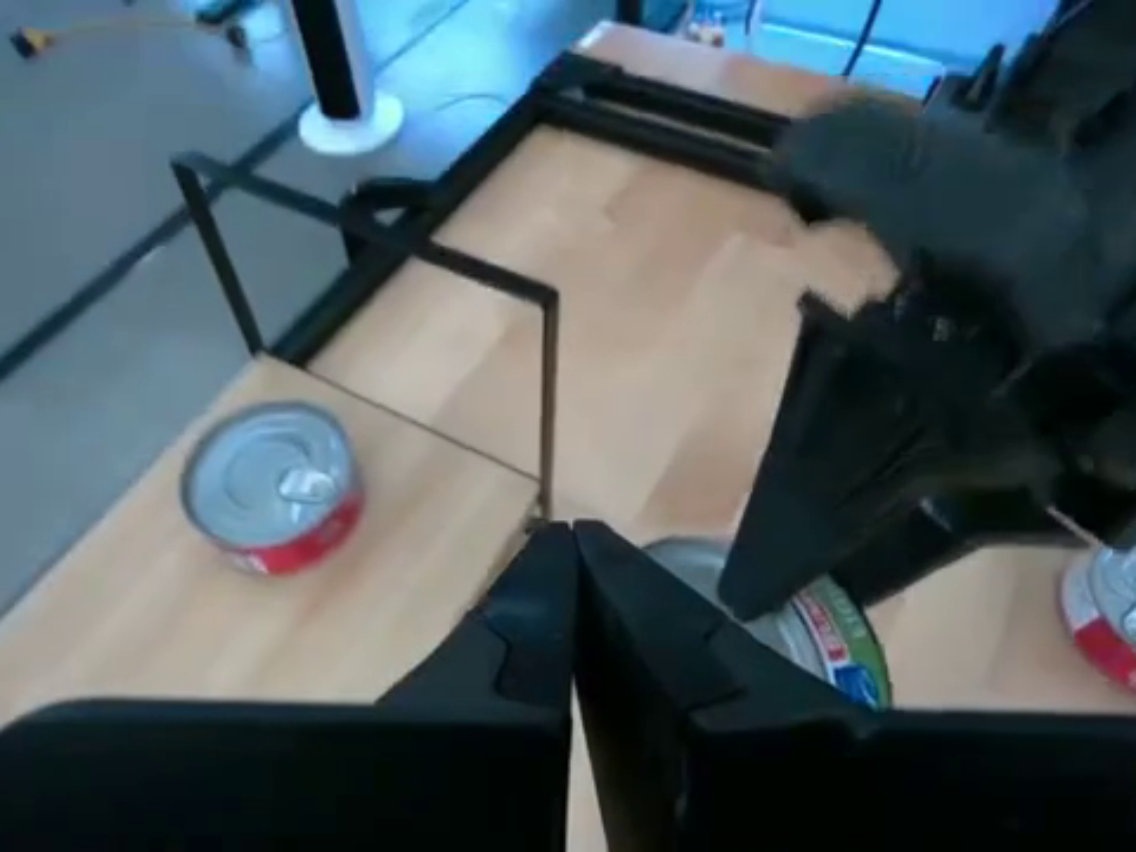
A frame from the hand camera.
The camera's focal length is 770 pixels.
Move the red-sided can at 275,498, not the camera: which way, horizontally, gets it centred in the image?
Right.
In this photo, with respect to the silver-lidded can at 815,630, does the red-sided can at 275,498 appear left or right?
Left.
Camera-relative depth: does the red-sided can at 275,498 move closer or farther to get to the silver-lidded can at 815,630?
Closer.
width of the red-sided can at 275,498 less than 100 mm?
Yes.
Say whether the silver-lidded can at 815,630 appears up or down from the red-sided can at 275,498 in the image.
Down.
